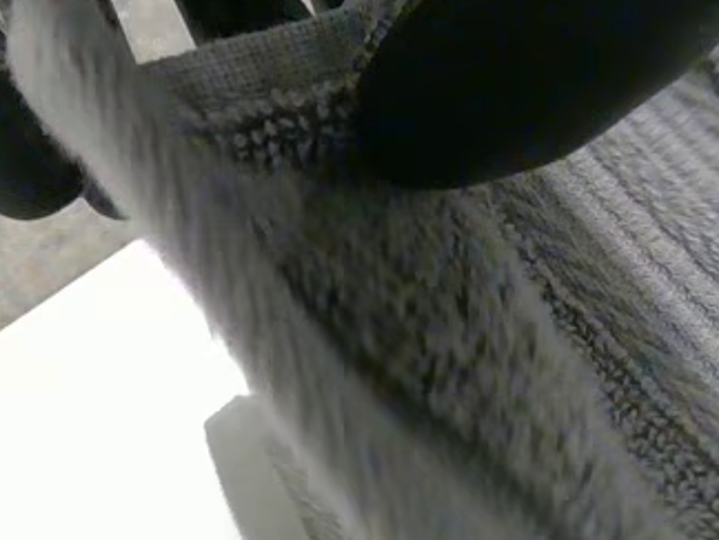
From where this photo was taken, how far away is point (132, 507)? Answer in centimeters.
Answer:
30.9 centimeters.
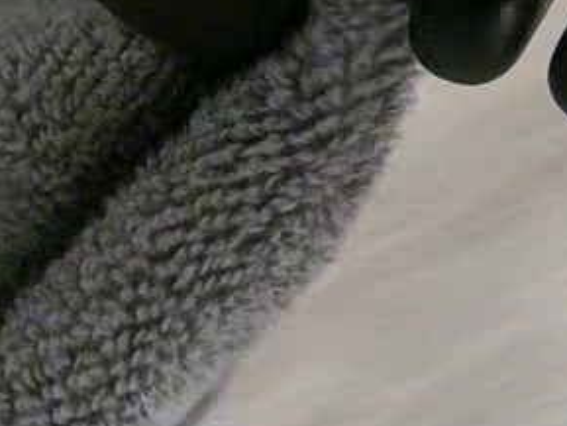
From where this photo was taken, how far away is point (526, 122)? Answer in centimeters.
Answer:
54.6 centimeters.
